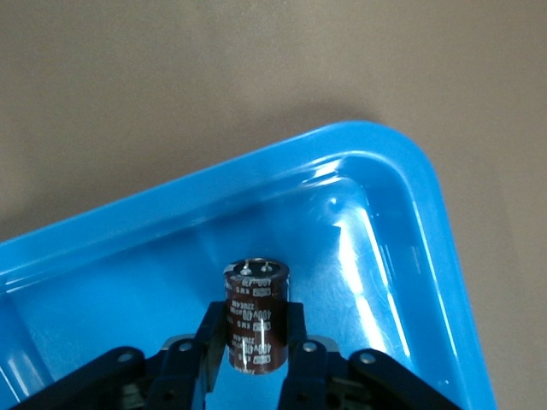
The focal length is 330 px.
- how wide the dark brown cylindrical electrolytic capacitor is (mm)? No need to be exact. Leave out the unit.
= 26
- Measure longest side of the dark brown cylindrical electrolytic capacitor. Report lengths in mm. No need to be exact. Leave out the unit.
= 51
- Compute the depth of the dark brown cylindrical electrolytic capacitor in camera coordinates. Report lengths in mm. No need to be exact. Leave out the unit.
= 138
